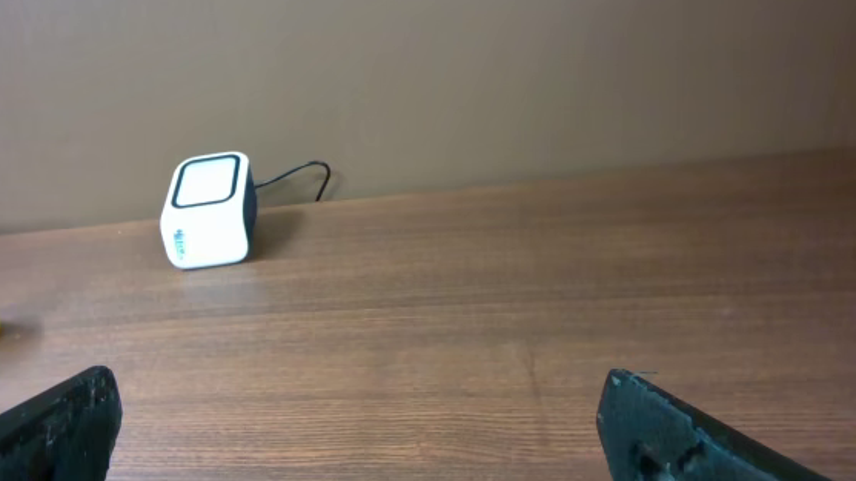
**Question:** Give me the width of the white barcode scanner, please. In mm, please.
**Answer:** 98 millimetres

